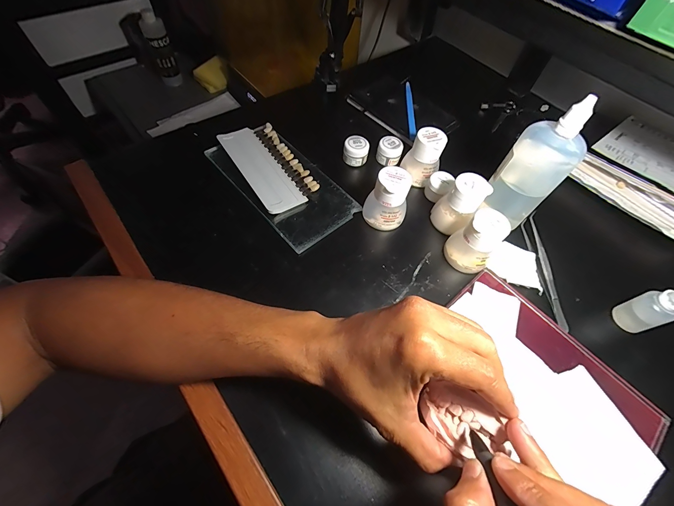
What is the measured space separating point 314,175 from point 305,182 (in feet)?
0.051

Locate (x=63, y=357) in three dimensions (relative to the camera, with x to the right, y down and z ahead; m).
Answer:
(-0.203, 0.077, 0.227)

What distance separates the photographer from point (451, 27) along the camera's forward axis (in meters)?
0.597

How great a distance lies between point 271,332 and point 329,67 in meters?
0.457

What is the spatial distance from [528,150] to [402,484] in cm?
32.8

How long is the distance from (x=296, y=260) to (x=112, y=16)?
96.7 centimetres

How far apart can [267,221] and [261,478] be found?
243 mm

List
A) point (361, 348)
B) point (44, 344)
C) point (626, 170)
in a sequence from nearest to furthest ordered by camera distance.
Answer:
point (361, 348) < point (44, 344) < point (626, 170)

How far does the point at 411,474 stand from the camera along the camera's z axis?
242 mm

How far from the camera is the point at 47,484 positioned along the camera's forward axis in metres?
0.836

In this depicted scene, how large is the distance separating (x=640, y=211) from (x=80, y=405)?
1.323 m

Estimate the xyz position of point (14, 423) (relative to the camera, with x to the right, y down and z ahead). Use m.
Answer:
(-0.854, 0.450, 0.805)

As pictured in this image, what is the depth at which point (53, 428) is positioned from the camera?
848 millimetres

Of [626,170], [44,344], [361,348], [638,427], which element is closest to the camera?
[361,348]

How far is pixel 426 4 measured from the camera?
586 millimetres

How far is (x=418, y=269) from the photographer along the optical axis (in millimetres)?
343

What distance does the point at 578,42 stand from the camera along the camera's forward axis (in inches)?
19.30

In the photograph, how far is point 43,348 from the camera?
0.725ft

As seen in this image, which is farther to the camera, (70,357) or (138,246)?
(138,246)

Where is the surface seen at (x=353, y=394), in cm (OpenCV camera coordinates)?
(1.1, 9.3, 20.0)

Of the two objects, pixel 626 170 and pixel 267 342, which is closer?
pixel 267 342

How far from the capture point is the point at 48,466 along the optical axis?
2.765 feet
